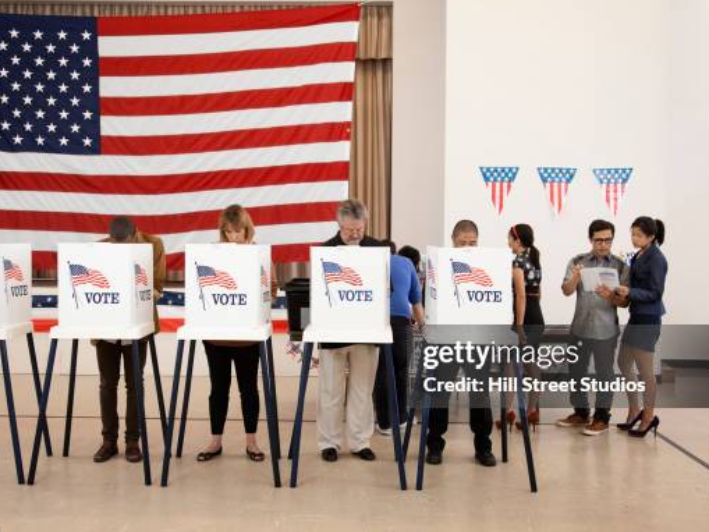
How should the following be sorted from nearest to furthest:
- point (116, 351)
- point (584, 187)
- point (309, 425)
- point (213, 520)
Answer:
1. point (213, 520)
2. point (116, 351)
3. point (309, 425)
4. point (584, 187)

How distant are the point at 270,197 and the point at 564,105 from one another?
2607 mm

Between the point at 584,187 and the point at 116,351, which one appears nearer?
the point at 116,351

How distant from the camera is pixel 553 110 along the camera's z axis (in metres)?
7.24

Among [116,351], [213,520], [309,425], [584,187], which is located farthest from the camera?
[584,187]

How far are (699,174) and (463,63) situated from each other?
2.47 metres

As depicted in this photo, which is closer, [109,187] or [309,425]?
[309,425]

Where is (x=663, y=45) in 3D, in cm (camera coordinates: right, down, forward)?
(242, -173, 721)

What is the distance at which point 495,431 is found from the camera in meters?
5.53

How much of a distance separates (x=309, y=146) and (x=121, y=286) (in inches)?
161

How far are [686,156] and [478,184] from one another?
84.2 inches

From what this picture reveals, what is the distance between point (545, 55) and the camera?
7217 millimetres

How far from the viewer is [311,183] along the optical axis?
7993mm

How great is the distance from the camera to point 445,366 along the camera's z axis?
168 inches

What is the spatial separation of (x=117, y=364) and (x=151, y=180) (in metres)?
3.89

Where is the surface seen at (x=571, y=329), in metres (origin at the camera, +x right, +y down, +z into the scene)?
(1.28, 0.37, 5.42)

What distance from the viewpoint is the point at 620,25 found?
721 centimetres

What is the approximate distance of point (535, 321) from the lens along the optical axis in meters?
5.32

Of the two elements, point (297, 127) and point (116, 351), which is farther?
point (297, 127)

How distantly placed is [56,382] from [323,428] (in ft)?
10.6

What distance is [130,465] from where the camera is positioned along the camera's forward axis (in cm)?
452

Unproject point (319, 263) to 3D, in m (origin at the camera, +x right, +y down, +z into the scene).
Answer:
(-0.16, -0.01, 4.06)

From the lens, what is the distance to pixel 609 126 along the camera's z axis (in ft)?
23.7
